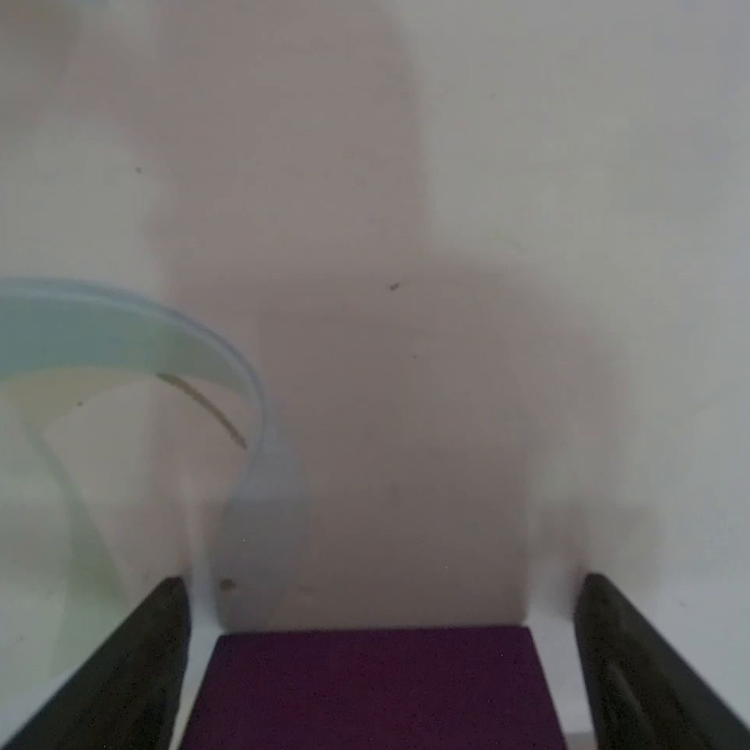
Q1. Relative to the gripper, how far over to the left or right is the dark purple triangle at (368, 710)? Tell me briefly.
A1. From here, 3 millimeters left.

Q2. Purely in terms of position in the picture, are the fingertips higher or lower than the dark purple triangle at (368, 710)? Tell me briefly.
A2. In the picture, the fingertips appear higher than the dark purple triangle at (368, 710).

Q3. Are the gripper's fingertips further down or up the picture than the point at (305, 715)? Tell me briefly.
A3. The gripper's fingertips are further up in the picture.

